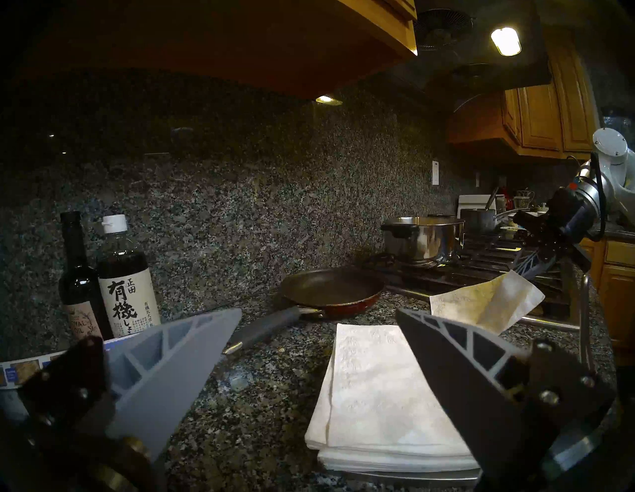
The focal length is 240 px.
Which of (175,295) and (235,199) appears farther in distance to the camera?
(235,199)

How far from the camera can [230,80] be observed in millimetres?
444

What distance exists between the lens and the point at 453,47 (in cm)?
63.6

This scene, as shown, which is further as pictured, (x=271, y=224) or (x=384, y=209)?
(x=384, y=209)

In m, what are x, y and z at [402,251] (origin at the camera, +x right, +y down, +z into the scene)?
(0.206, 0.013, 0.574)

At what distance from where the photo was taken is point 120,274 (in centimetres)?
27.2

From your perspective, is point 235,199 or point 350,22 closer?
point 350,22

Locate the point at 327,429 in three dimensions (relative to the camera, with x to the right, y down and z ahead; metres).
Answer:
(0.007, 0.131, 0.159)

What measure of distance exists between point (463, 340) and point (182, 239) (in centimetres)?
45.9

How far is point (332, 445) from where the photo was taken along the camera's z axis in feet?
0.476

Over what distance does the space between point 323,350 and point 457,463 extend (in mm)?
222

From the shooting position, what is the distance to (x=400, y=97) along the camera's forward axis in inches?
33.55

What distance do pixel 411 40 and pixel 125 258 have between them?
0.568m

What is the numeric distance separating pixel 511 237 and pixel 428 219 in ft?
1.734

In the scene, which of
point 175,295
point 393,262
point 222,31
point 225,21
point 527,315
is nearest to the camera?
point 225,21

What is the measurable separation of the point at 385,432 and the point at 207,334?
0.145 metres

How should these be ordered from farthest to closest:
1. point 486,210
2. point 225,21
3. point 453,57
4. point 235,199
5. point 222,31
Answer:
point 486,210 → point 453,57 → point 235,199 → point 222,31 → point 225,21

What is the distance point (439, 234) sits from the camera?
0.533 metres

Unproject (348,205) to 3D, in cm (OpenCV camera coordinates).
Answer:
(9.3, -11.8, 71.3)

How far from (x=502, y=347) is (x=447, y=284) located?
18.25 inches

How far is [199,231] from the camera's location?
0.443 m

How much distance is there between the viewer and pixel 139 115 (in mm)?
348

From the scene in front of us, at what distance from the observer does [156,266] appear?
39.8cm
